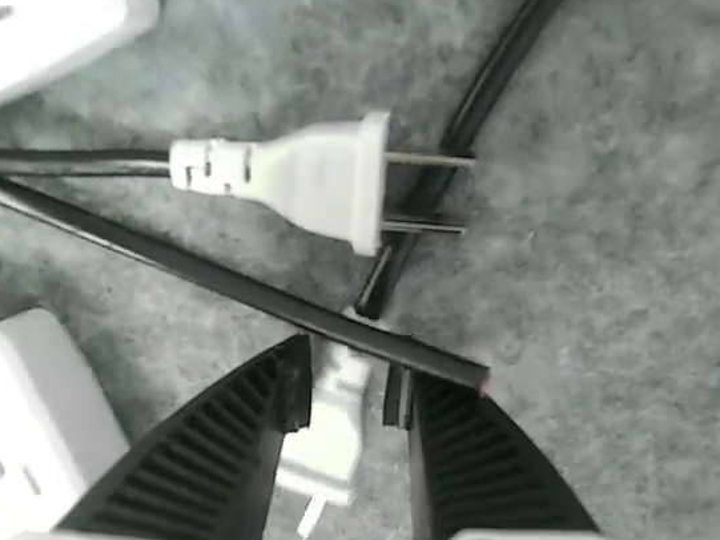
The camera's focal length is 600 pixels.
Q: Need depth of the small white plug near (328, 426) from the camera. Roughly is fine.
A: It's about 5in away.
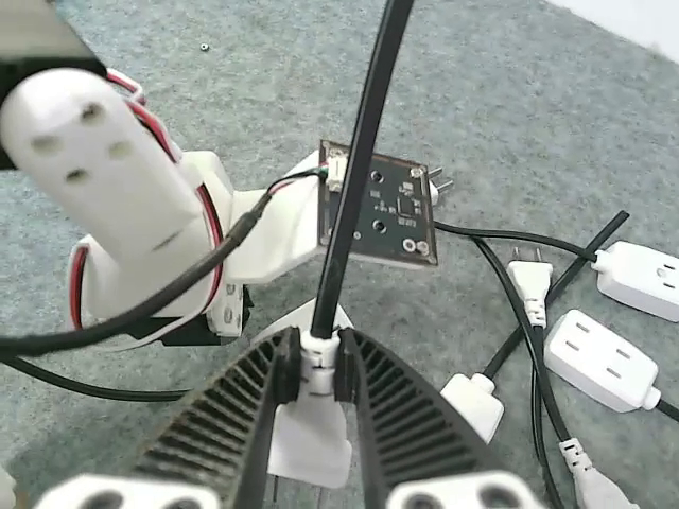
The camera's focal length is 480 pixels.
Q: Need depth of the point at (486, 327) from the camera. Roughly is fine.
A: It's about 10in away.
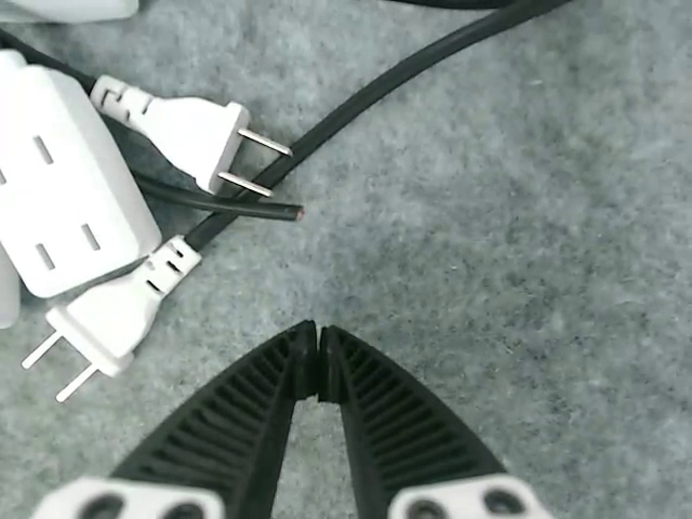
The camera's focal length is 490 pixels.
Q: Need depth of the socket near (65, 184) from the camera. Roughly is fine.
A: It's about 5in away.
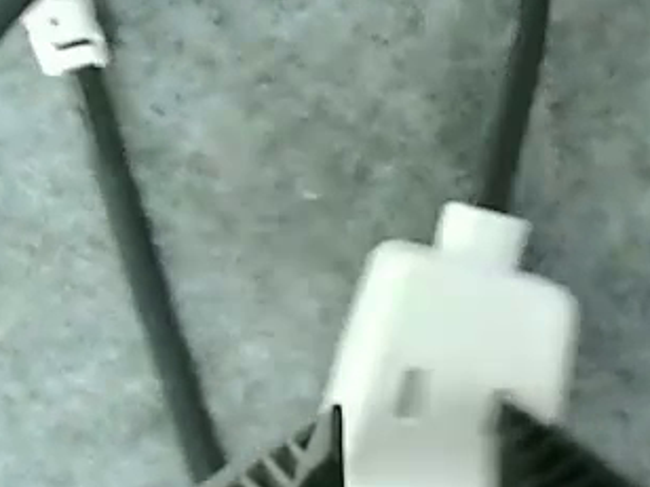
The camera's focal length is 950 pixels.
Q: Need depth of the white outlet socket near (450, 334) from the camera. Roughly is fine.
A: It's about 5in away.
